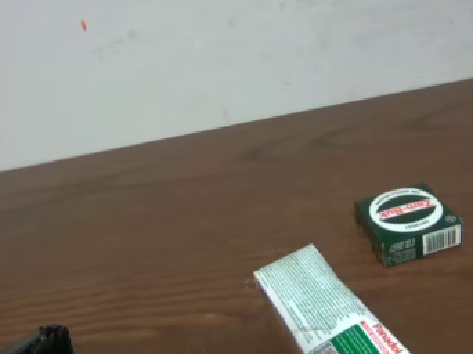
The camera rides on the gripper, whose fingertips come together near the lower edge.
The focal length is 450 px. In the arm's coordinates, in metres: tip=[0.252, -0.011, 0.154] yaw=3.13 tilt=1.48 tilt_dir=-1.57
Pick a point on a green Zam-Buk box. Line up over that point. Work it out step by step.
Green Zam-Buk box: at (412, 226)
Where the gripper would land: below the picture
Error right in the picture: about 0.082 m
Error up in the picture: about 0.206 m
Picture right, in the arm's axes = (cos(yaw), sin(yaw)) = (cos(3.13), sin(3.13)) = (-1.000, 0.012)
Picture up, in the arm's axes = (-sin(yaw), cos(yaw)) = (-0.012, -1.000)
Move = error right * picture right + error up * picture up = 0.082 * (-1.000, 0.012) + 0.206 * (-0.012, -1.000) = (-0.084, -0.205) m
Goal = tip + move = (0.252, -0.011) + (-0.084, -0.205) = (0.168, -0.216) m
Distance to move = sqrt((-0.084)^2 + (-0.205)^2) = 0.222 m
Lined up before the move (within 0.02 m)? 0.222 >= 0.02, so no
